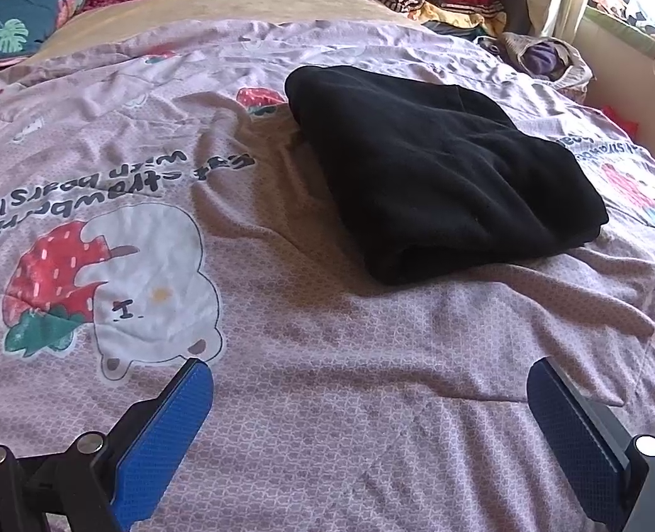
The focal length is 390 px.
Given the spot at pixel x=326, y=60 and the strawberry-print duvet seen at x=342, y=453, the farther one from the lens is the spot at pixel x=326, y=60.
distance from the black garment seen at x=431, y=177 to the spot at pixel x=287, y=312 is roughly 11 cm
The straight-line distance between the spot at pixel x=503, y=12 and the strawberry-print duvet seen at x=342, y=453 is 207 cm.
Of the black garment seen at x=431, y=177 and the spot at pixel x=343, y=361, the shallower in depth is the spot at pixel x=343, y=361.
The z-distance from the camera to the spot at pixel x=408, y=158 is 22 cm.
